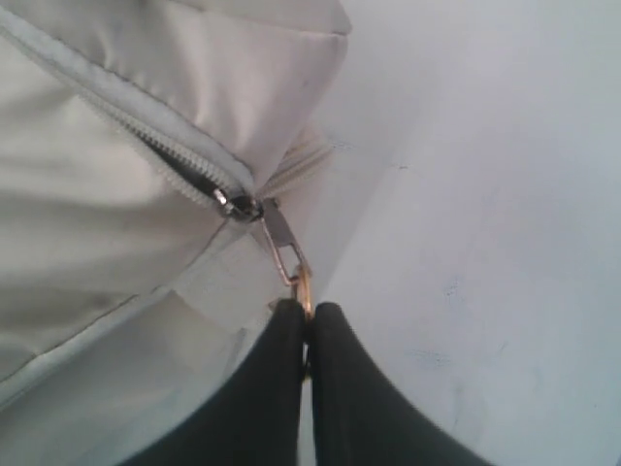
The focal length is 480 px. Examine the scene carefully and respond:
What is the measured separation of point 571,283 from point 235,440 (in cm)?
34.7

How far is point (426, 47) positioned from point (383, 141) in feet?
0.22

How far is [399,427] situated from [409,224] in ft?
0.83

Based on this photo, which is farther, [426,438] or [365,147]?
[365,147]

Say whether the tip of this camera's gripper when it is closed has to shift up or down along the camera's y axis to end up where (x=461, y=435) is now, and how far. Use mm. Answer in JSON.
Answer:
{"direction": "down", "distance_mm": 123}

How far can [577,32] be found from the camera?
1.088 feet

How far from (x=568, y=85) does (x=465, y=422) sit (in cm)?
24.4

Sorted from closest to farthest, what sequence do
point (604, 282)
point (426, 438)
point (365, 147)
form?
point (426, 438) → point (365, 147) → point (604, 282)

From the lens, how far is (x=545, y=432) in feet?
1.16

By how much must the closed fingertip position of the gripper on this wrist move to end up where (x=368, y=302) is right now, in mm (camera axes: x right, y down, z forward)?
(39, 27, 192)

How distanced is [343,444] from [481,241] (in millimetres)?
287

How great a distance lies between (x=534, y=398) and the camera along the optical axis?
0.35 metres

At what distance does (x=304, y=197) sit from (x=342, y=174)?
0.03 metres

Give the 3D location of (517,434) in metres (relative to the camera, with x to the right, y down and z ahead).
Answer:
(0.149, 0.159, 0.347)

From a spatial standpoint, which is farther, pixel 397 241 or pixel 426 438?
pixel 397 241

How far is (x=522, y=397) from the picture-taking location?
0.35 m

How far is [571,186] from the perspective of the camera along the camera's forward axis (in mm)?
341

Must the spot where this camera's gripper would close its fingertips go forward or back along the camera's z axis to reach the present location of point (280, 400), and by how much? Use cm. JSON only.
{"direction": "back", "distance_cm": 4.5}

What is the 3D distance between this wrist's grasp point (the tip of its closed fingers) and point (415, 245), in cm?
20.9

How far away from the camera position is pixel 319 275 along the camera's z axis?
0.30 m

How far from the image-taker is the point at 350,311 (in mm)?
310

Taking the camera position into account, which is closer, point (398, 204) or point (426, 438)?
point (426, 438)

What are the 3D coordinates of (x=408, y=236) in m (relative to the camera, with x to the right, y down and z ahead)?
(0.065, 0.016, 0.315)

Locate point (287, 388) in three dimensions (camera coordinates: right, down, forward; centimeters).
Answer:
(-0.4, 2.9, 7.9)

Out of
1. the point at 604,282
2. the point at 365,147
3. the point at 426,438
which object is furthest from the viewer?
the point at 604,282

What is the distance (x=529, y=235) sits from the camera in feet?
1.10

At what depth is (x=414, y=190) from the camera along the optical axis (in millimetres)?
313
